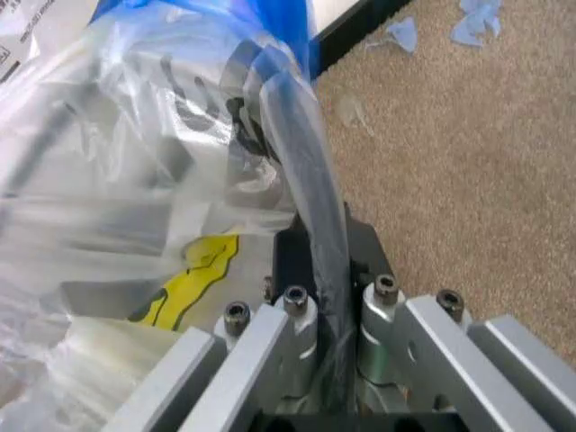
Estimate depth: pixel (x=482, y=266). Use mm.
318
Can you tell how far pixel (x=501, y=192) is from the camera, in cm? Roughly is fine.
33
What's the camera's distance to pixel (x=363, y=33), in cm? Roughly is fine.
46
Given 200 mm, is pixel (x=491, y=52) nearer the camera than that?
nope
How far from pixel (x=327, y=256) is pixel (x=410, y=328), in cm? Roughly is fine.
3
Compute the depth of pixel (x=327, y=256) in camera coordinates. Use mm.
100
